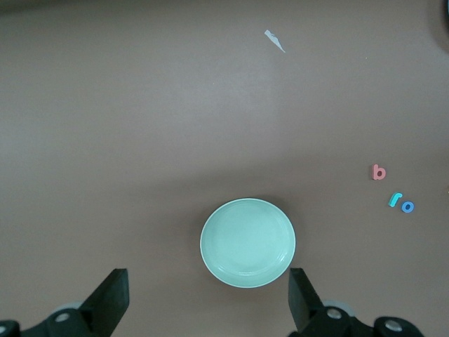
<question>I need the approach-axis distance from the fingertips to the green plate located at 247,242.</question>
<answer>The green plate located at 247,242 is 40.7 centimeters ahead.</answer>
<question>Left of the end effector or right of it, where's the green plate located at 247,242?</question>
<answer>Right, that's it.</answer>
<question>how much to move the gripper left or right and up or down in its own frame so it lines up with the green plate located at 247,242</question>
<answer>You'd move 5.4 centimeters right and 12.5 centimeters down.</answer>
